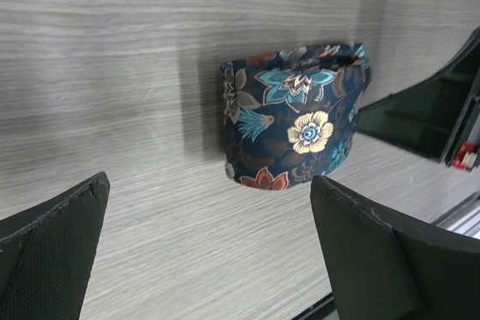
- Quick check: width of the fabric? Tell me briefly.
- Something like 3.2 inches.
